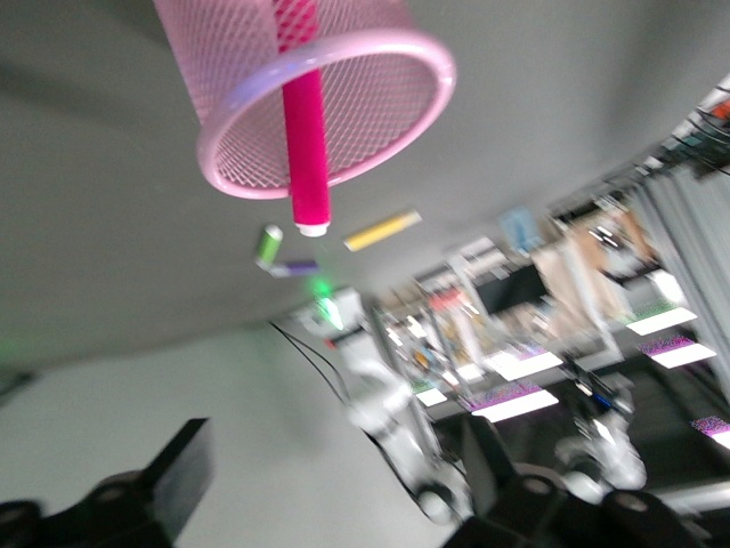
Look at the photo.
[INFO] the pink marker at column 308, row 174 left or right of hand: left
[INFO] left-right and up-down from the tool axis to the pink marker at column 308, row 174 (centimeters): 1.3 left, 10.2 up
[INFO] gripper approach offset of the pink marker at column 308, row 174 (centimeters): 1.5
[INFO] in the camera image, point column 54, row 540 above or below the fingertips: below
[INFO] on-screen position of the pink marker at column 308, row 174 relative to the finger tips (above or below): above
